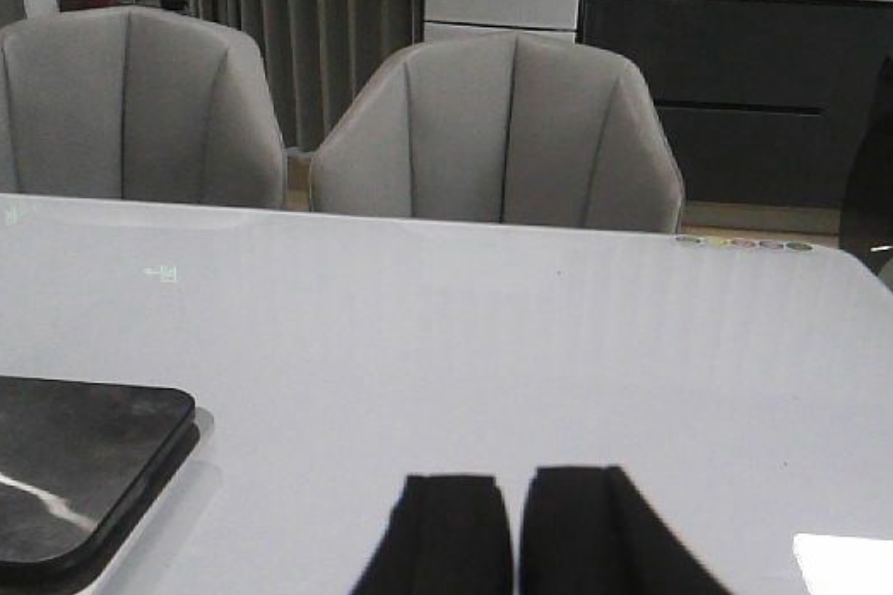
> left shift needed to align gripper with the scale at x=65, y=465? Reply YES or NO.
YES
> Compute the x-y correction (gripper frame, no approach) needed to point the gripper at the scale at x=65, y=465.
20.1 centimeters to the left, 13.6 centimeters down.
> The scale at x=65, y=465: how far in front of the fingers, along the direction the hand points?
Roughly 23.8 centimeters.
